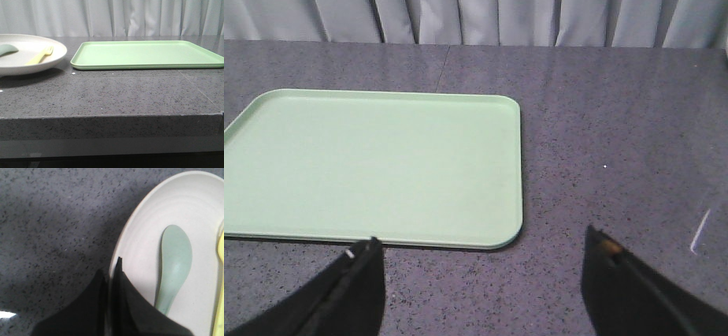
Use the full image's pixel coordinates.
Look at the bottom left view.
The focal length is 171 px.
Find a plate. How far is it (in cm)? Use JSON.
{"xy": [147, 238], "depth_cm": 17.4}
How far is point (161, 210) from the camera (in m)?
0.178
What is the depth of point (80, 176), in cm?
18.3
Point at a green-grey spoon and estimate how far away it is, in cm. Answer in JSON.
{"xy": [174, 266], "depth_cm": 18.6}
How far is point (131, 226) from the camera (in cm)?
15.3
